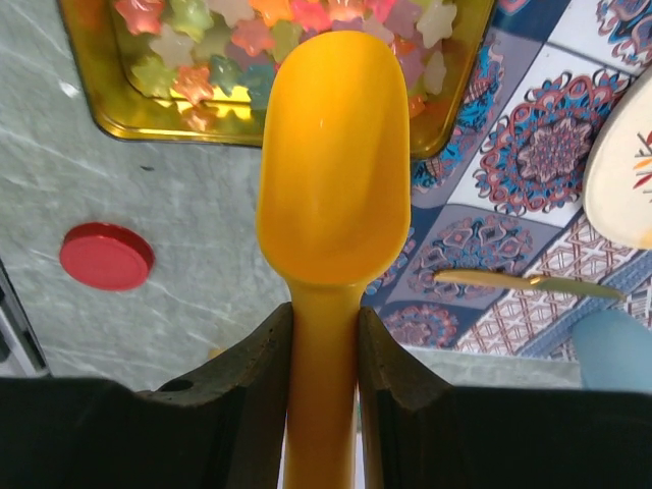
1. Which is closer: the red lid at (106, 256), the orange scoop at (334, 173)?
The orange scoop is the nearer one.
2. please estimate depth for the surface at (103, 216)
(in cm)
It's roughly 28.5 centimetres from the lens.
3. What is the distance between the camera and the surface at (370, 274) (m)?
0.128 metres or so.
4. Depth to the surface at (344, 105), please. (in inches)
Maybe 5.3 inches.
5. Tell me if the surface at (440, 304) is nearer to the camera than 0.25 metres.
no
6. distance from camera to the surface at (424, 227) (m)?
The camera is 0.307 metres from the surface at (424, 227).
